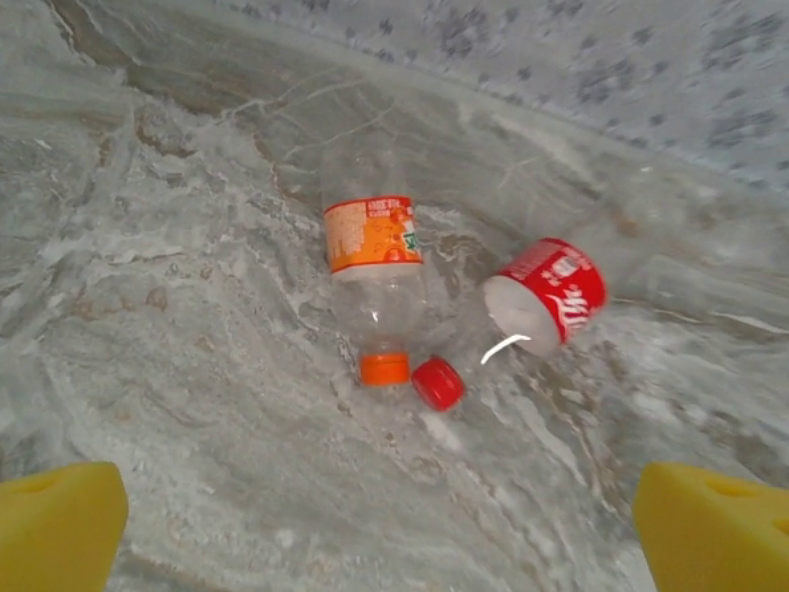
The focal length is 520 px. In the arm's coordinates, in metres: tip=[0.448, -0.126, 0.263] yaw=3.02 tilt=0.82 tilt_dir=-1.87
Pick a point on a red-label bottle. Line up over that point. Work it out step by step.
Red-label bottle: pixel (543, 295)
Where the gripper would land: (305, 489)
Gap right in the picture ~ 0.129 m
Gap up in the picture ~ 0.107 m
Picture right, in the arm's axes = (cos(yaw), sin(yaw)) = (cos(3.02), sin(3.02)) = (-0.993, 0.121)
Picture up, in the arm's axes = (-sin(yaw), cos(yaw)) = (-0.121, -0.993)
Move = gap right * picture right + gap up * picture up = 0.129 * (-0.993, 0.121) + 0.107 * (-0.121, -0.993) = (-0.141, -0.091) m
Goal = tip + move = (0.448, -0.126) + (-0.141, -0.091) = (0.307, -0.217) m
Distance to move = sqrt((-0.141)**2 + (-0.091)**2) = 0.168 m
Already lined up (within 0.02 m)? 0.168 >= 0.02, so no
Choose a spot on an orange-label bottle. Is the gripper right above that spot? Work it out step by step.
Orange-label bottle: pixel (371, 256)
Where the gripper would land: (305, 489)
Gap right in the picture ~ 0.030 m
Gap up in the picture ~ 0.130 m
Picture right, in the arm's axes = (cos(yaw), sin(yaw)) = (cos(3.02), sin(3.02)) = (-0.993, 0.121)
Picture up, in the arm's axes = (-sin(yaw), cos(yaw)) = (-0.121, -0.993)
Move = gap right * picture right + gap up * picture up = 0.030 * (-0.993, 0.121) + 0.130 * (-0.121, -0.993) = (-0.046, -0.125) m
Goal = tip + move = (0.448, -0.126) + (-0.046, -0.125) = (0.402, -0.251) m
Distance to move = sqrt((-0.046)**2 + (-0.125)**2) = 0.133 m
Lined up (within 0.02 m)? 0.133 >= 0.02, so no
